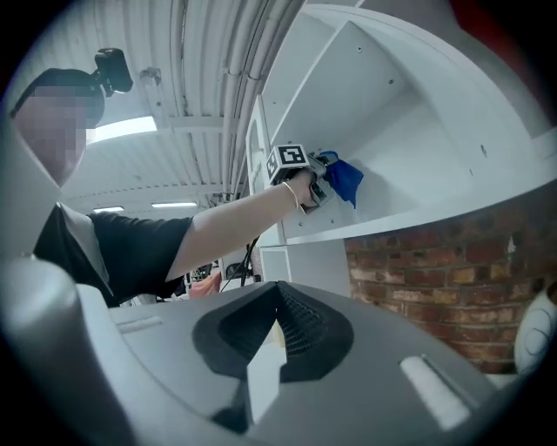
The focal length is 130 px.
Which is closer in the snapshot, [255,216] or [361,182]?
[255,216]

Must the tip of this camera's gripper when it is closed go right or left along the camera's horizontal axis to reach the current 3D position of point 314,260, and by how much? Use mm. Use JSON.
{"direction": "right", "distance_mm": 113}

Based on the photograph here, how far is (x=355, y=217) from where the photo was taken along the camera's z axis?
0.412 m

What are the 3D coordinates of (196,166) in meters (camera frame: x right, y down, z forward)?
(-1.628, -1.070, 2.250)

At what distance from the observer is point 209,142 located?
5.771 ft

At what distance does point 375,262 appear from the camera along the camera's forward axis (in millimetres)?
393

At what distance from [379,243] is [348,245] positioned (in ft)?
0.456

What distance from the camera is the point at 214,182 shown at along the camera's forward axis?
2.993 metres

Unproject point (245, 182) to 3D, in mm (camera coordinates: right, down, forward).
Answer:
(-683, -799, 2633)

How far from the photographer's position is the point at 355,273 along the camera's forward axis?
472 millimetres

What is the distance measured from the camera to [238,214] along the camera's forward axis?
0.221 meters

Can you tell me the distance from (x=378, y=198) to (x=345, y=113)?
0.854 ft

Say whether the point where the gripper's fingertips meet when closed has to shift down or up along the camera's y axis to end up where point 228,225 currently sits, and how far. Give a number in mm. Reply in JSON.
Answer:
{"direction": "up", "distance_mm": 46}

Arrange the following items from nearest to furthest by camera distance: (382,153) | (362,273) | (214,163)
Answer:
(382,153) → (362,273) → (214,163)

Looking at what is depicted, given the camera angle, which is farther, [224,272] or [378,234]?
[224,272]

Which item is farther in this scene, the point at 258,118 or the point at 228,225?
the point at 258,118

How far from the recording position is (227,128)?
3.951 feet

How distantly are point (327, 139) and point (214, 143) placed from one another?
207.9cm

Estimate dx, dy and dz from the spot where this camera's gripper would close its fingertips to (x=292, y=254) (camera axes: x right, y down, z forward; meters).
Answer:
(0.045, 0.039, 0.244)

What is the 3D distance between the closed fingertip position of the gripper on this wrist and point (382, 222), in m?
0.130

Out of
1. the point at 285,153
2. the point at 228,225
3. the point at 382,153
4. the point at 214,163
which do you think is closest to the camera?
the point at 228,225

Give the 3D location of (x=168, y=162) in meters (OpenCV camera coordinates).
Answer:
(-2.042, -1.084, 1.900)

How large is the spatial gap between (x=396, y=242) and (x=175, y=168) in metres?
3.212

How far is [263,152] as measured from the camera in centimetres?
41.6

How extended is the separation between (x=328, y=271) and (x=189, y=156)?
8.762 ft

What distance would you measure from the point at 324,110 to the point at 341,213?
1.131ft

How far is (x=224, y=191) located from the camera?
2712 mm
